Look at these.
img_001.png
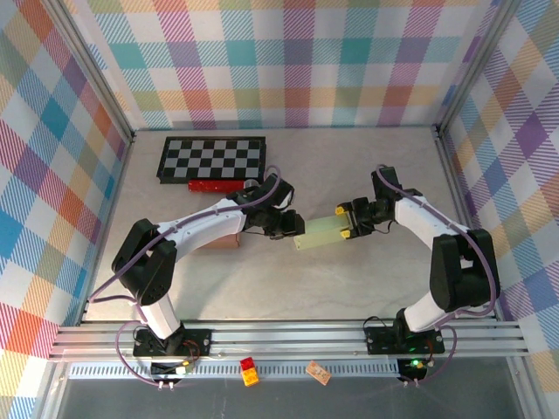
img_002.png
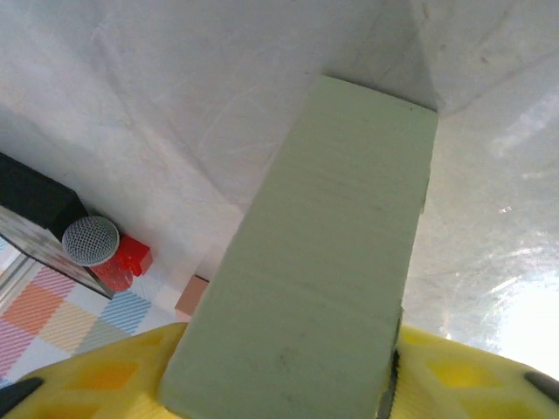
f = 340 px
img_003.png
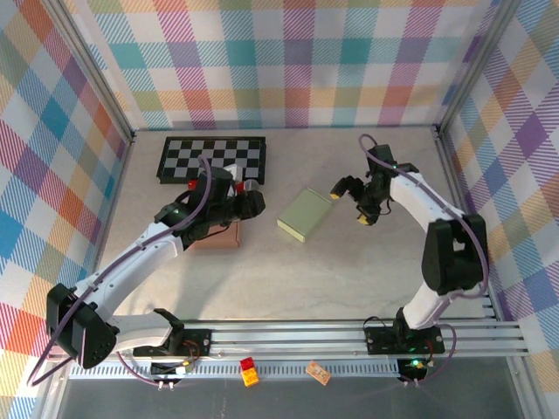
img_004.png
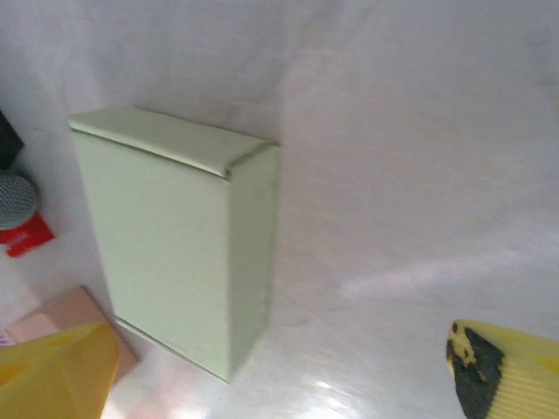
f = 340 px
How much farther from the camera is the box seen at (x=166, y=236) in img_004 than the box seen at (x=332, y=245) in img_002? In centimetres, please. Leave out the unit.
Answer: 10.1
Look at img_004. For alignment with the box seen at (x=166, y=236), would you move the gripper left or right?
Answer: left
